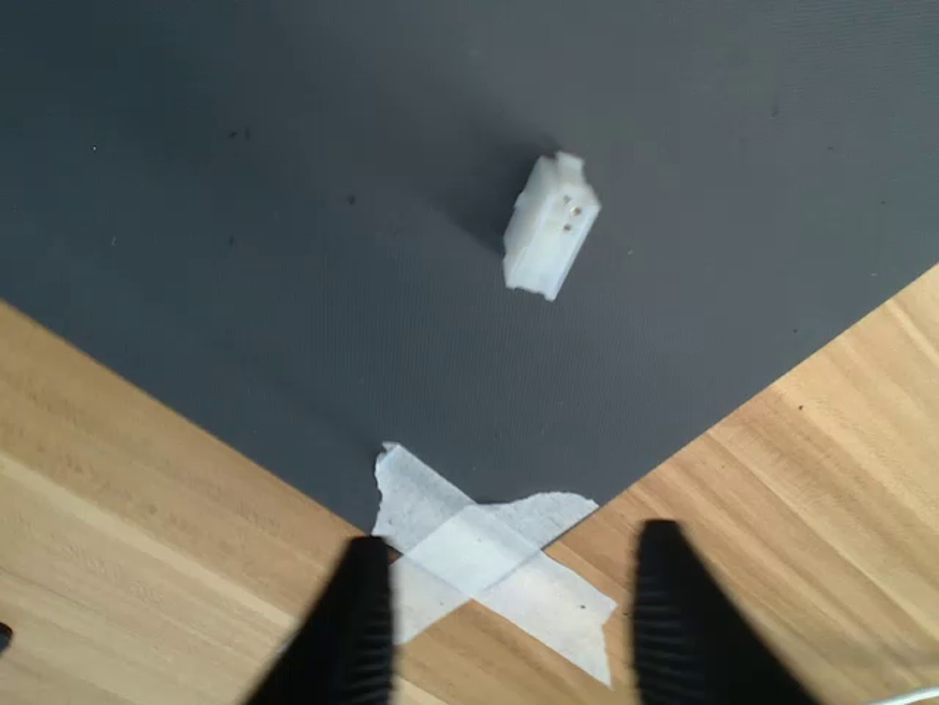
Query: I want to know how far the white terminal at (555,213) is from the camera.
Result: 197 mm
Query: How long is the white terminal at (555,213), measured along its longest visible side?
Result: 33 mm
